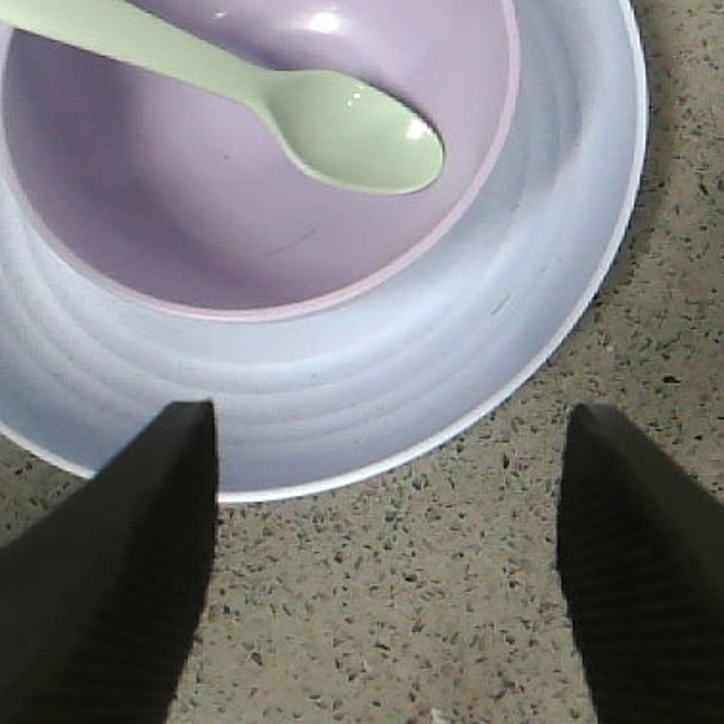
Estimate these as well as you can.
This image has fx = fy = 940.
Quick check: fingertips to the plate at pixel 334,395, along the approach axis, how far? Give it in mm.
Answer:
About 114 millimetres
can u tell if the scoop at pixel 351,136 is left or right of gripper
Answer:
Left
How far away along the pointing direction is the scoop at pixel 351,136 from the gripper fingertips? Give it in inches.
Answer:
About 6.4 inches
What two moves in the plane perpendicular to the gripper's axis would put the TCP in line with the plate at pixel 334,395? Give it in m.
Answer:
Left by 0.016 metres, down by 0.056 metres
